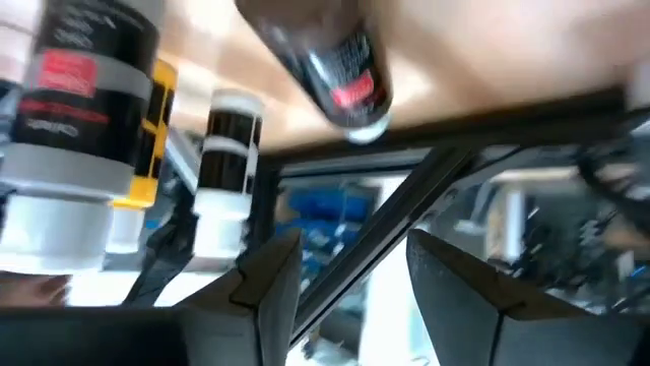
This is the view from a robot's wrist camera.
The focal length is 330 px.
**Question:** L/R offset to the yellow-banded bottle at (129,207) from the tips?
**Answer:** left 11 cm

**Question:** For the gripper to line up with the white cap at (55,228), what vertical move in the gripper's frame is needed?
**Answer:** up 1 cm

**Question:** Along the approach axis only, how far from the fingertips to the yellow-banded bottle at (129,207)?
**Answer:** 5 cm

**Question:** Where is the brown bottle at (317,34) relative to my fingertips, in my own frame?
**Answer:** left 1 cm, up 6 cm and forward 1 cm

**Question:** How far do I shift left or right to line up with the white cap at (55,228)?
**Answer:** left 9 cm

